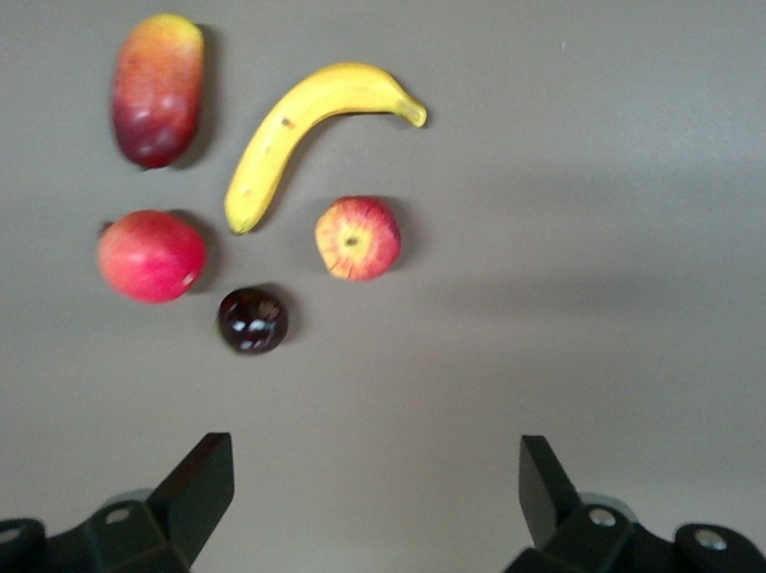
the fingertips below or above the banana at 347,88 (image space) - below
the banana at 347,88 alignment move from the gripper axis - 3.6 centimeters to the left, 19.0 centimeters up
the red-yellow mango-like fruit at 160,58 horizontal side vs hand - left
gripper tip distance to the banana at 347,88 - 30.4 centimeters
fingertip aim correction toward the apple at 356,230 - 2.8 centimeters to the left, 7.9 centimeters up
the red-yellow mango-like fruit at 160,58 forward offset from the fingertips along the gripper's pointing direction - 22.1 centimeters
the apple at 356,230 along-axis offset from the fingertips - 21.9 centimeters
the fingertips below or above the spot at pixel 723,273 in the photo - below
